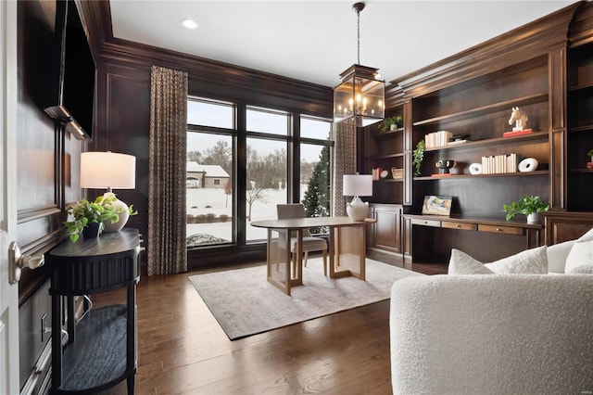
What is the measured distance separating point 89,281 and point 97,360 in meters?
0.60

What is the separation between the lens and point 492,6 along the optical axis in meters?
2.96

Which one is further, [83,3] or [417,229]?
[417,229]

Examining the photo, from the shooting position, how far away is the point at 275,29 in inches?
133

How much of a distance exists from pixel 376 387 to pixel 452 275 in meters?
1.06

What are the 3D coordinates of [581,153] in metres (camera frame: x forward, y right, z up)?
(3.27, 3.20, 0.49)

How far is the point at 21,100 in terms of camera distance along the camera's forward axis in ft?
4.29

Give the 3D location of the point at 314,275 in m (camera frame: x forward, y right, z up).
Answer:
(3.82, 0.24, -1.03)

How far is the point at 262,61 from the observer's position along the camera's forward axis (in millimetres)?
4242

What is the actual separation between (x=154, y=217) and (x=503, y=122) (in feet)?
16.1

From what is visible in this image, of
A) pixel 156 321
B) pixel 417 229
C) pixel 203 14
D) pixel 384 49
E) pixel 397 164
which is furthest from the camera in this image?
pixel 397 164

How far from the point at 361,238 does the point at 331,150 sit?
2.37 metres

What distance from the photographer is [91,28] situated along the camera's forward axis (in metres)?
3.06

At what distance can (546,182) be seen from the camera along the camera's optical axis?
3627mm

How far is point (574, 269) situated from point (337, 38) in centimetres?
337

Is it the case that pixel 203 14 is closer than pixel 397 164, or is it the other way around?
pixel 203 14

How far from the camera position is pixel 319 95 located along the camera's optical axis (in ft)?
17.3

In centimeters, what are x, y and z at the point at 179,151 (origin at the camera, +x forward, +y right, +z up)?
(399, -161, 63)

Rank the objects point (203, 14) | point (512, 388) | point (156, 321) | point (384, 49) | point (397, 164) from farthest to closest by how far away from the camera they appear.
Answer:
point (397, 164) → point (384, 49) → point (203, 14) → point (156, 321) → point (512, 388)

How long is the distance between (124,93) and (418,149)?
14.3 ft

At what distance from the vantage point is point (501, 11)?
306 centimetres

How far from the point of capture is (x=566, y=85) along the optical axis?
3150mm
